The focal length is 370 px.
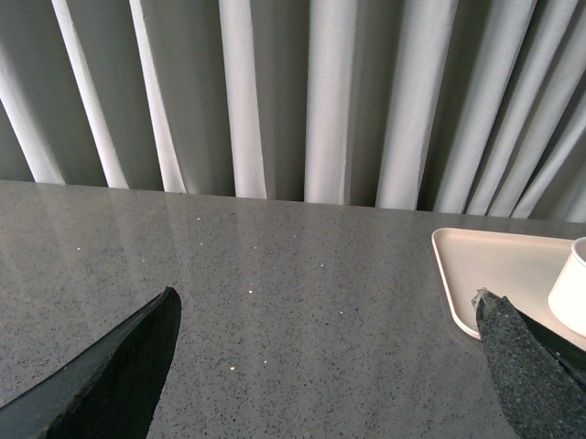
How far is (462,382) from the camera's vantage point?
0.352 metres

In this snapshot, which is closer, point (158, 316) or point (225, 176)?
point (158, 316)

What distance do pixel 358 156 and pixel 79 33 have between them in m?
0.468

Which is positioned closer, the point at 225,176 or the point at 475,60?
the point at 475,60

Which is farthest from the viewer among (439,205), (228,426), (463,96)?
(439,205)

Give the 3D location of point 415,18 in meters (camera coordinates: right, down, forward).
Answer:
(0.166, -0.279, 0.489)

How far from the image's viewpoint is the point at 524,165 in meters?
0.570

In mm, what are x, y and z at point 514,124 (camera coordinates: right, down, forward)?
(325, -147, 530)

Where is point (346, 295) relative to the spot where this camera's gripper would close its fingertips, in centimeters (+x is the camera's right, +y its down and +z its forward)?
(5.9, 6.6, 35.3)

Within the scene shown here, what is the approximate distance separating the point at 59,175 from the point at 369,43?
24.38 inches

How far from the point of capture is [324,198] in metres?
0.663

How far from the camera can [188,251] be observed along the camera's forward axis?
0.532m

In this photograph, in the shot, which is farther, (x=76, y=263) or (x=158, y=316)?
(x=76, y=263)

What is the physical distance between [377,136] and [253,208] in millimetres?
247

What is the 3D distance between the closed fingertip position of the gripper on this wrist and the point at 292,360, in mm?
293

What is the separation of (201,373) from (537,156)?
0.568 metres

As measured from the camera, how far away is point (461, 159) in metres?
0.585

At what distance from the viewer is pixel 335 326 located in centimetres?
41.1

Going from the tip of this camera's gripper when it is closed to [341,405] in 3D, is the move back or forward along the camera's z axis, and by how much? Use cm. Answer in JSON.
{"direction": "forward", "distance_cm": 22.9}

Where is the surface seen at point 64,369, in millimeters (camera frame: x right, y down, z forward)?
(-43, 27, 69)

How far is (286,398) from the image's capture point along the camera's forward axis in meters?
0.336

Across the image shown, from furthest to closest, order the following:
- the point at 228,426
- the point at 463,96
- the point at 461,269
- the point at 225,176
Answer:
the point at 225,176 > the point at 463,96 > the point at 461,269 > the point at 228,426

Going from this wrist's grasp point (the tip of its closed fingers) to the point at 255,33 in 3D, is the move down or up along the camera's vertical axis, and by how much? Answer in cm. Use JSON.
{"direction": "up", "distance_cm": 28.8}

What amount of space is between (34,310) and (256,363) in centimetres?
27.9

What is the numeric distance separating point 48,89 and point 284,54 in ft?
1.405

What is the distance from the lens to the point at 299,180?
0.689 m

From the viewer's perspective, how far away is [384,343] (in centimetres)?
39.1
